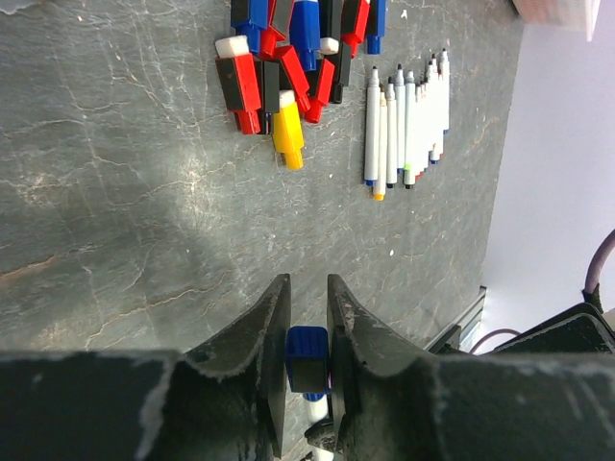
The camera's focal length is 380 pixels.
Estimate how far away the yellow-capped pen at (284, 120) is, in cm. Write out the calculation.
Real size ≈ 4.1 cm
Edge pixels: (279, 93), (293, 169)
Size in the image = √((293 - 279)² + (169 - 93)²) = 77 px
Depth = focal length × real size / size in the image = 380 × 4.1 / 77 = 20.2 cm
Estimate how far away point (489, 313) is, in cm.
81.0
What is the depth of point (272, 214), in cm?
21.1
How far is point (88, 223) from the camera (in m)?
0.133
